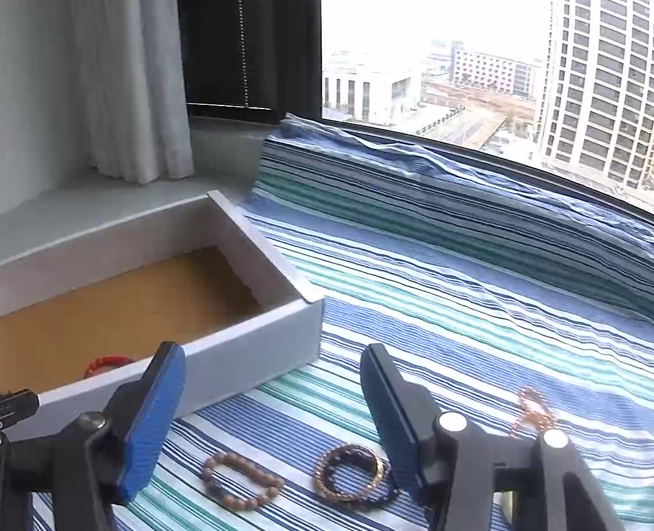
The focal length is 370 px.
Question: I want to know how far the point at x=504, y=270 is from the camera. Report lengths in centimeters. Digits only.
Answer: 61.5

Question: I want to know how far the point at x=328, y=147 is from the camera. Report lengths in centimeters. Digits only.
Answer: 73.5

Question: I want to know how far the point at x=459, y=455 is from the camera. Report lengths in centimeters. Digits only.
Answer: 7.0

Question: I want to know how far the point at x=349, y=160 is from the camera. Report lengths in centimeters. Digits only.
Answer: 70.2

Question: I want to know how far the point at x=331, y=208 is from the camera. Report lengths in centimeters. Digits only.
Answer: 73.7

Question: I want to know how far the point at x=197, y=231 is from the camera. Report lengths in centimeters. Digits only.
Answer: 60.2

